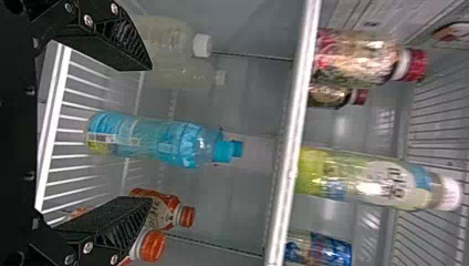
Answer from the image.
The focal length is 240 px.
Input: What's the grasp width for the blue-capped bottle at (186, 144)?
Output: 2.1 inches
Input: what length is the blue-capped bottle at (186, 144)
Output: 9.6 inches
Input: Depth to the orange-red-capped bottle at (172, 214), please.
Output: 17.4 inches
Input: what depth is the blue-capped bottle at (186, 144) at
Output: 12.3 inches
